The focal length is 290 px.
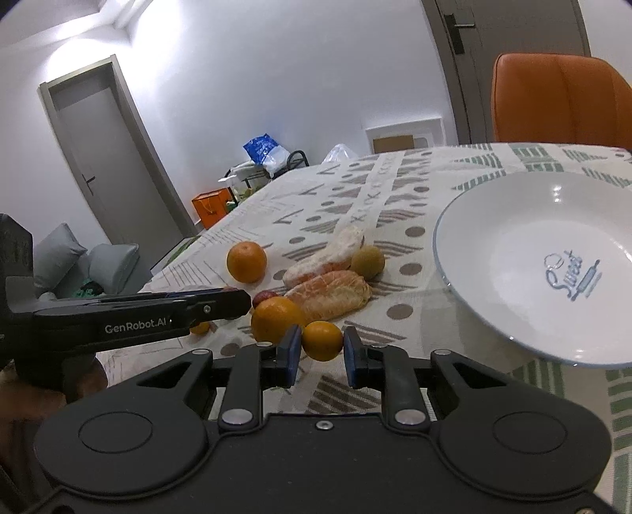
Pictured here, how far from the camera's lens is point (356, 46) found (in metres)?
1.325

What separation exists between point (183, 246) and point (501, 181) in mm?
2789

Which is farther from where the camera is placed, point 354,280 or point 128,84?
point 128,84

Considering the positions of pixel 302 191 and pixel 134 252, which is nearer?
pixel 302 191

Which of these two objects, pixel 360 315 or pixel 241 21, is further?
pixel 241 21

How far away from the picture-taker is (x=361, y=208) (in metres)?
0.336

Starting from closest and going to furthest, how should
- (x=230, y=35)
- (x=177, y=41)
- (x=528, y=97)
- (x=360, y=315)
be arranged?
(x=360, y=315) → (x=528, y=97) → (x=230, y=35) → (x=177, y=41)

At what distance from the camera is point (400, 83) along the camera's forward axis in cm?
137.3

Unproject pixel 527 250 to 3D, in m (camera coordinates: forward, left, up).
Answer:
(0.190, -0.158, 0.008)

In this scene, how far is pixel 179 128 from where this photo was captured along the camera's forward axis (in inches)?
86.84

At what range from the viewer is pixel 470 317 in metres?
0.169

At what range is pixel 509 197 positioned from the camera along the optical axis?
0.712ft

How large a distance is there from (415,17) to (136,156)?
2471 mm

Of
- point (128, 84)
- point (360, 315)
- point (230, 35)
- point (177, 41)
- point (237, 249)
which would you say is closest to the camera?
point (360, 315)

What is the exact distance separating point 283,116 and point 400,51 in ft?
2.908

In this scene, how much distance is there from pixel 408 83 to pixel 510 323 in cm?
162.5

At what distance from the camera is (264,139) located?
1.877 metres

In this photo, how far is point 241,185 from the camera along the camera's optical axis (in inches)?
80.87

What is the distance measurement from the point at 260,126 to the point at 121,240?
5.051 ft

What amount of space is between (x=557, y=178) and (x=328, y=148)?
1.762 m

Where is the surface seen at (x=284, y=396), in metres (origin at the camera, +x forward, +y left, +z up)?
(0.173, 0.026, -0.086)

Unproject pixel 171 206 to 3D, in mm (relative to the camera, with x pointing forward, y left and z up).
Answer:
(2508, 1456, 519)

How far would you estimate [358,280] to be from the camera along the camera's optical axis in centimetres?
22.2
